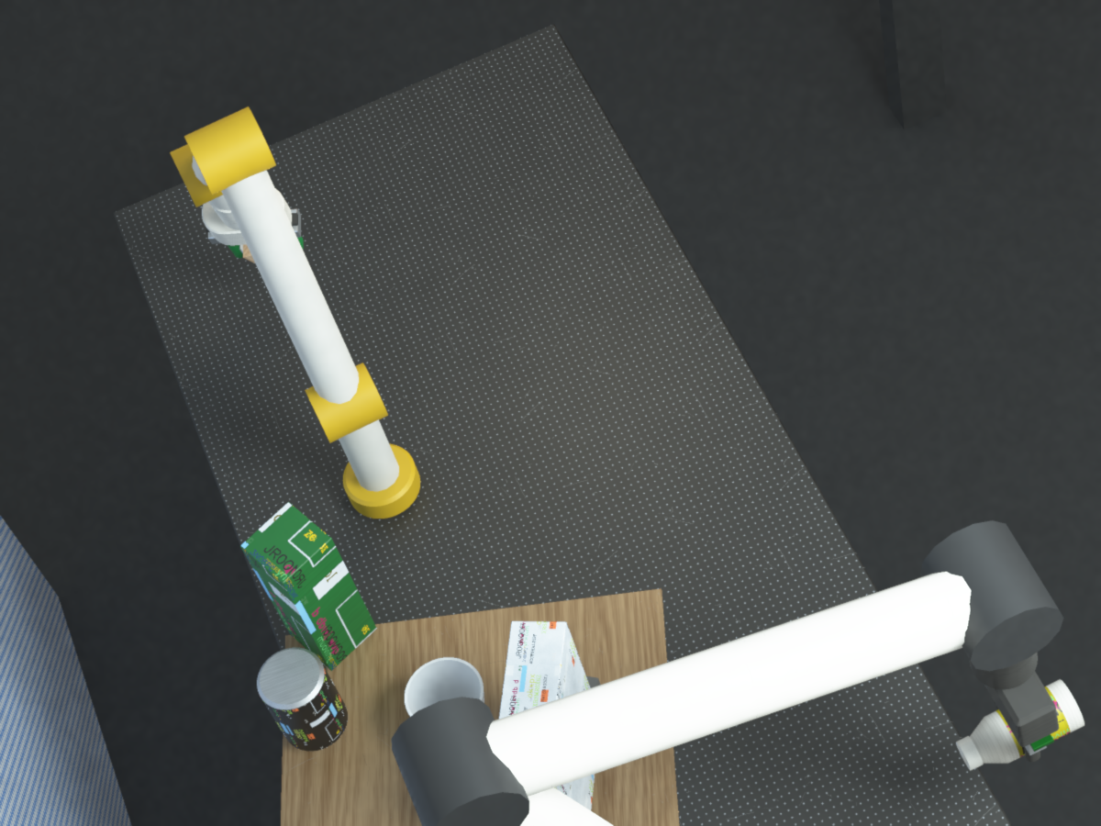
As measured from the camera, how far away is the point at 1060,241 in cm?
375.2

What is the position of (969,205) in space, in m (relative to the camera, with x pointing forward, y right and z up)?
(3.823, 0.662, 0.328)

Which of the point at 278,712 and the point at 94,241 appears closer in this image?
the point at 278,712

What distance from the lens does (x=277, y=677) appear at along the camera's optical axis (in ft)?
8.447

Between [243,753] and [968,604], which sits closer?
[968,604]

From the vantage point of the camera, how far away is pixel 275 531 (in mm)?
2568

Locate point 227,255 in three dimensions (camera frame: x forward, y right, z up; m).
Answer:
(3.058, -0.409, 0.199)

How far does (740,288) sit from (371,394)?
1.286 metres

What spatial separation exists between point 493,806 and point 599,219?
3.928ft

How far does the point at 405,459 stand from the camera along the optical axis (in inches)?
109.95

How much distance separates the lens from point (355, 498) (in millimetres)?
2777

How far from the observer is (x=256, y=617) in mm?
3640

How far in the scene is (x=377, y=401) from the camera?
264.3 centimetres

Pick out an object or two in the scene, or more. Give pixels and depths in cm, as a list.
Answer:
- can [302,699]: 255.4 cm

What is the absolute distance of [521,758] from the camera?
194.1 cm

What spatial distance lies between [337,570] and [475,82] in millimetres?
825

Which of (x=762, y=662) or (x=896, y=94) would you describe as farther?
(x=896, y=94)

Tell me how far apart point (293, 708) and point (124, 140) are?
6.269 feet
